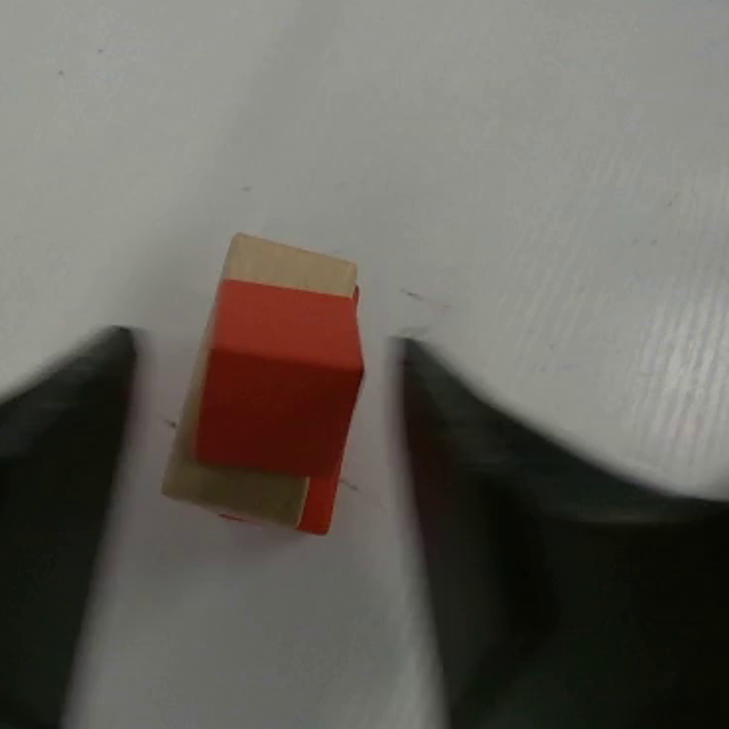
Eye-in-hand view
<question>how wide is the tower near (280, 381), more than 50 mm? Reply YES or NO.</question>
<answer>NO.</answer>
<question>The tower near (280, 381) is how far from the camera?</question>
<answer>The camera is 149 mm from the tower near (280, 381).</answer>
